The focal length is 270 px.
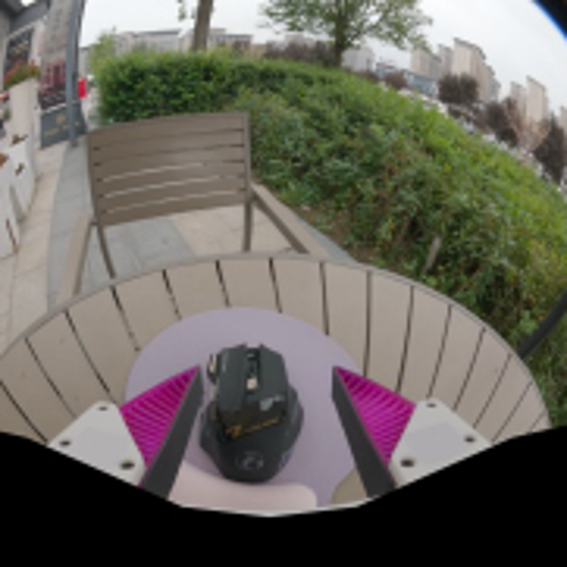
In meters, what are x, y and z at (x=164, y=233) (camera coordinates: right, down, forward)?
(-0.747, -0.311, 1.594)

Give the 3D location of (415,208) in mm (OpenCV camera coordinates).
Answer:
(793, -437, 1464)

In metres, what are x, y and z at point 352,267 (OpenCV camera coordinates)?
(0.102, -0.022, 0.396)

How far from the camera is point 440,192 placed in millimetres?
1391

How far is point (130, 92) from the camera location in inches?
78.48

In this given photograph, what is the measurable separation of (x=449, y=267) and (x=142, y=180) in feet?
4.86

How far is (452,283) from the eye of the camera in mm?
1285

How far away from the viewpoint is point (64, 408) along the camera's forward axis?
7.07 inches

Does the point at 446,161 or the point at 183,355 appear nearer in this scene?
the point at 183,355

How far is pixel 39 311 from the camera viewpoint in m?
1.01

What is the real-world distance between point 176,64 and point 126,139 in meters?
2.53

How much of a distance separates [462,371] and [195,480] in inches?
12.78

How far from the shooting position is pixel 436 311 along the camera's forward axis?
1.169 feet

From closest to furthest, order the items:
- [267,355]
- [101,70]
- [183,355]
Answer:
1. [267,355]
2. [183,355]
3. [101,70]

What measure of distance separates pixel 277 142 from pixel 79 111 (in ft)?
12.37

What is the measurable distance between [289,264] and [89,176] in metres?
0.64

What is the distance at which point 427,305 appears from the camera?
1.191ft

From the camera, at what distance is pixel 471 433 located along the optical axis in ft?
0.23

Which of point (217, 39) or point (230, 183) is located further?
point (217, 39)

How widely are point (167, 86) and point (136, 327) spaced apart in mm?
3043

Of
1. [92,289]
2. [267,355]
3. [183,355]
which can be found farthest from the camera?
[92,289]

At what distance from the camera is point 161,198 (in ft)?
2.29

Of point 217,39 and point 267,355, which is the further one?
point 217,39
